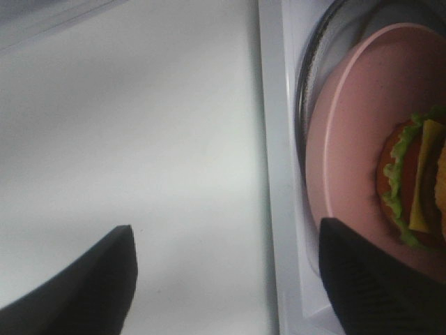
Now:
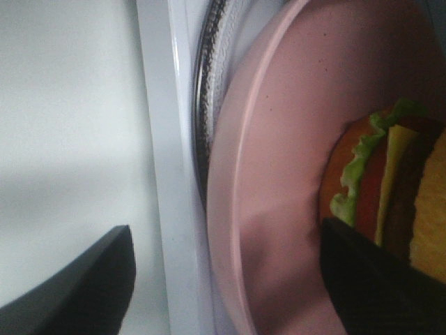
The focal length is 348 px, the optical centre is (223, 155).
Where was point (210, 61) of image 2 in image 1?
[307, 80]
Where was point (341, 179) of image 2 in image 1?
[391, 153]
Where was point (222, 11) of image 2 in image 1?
[314, 51]
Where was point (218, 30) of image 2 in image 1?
[312, 62]
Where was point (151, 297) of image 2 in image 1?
[260, 235]
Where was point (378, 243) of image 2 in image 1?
[417, 194]
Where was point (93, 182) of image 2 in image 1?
[230, 155]
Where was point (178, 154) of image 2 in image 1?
[286, 135]
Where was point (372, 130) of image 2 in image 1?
[413, 124]
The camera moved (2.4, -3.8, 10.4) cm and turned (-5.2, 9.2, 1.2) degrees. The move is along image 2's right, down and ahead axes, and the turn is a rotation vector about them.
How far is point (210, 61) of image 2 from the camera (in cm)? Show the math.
Same point in image 1: (307, 80)
Lens distortion: small
With the camera's turn undone = (307, 80) rotated by (5.2, -9.2, -1.2) degrees = (249, 47)
Disparity in x = 249 - 210 = 39 px
Pixels from centre = 249 - 223 = 26 px
Depth = (focal length * move right - pixels from centre * move ahead) / disparity = (348 * 2.4 - 26 * 10.4) / 39 = (835.2 - 270.4) / 39 = 564.8 / 39 = 14.5 cm
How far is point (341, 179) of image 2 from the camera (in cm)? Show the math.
Same point in image 1: (391, 153)
Lens distortion: small
With the camera's turn undone = (391, 153) rotated by (5.2, -9.2, -1.2) degrees = (327, 120)
Disparity in y = 120 - 179 = -59 px
Pixels from centre = 120 - 155 = -35 px
Depth = (focal length * move down - pixels from centre * move ahead) / disparity = (348 * (-3.8) - (-35) * 10.4) / (-59) = (-1322.4 - (-364)) / (-59) = -958.4 / (-59) = 16.2 cm
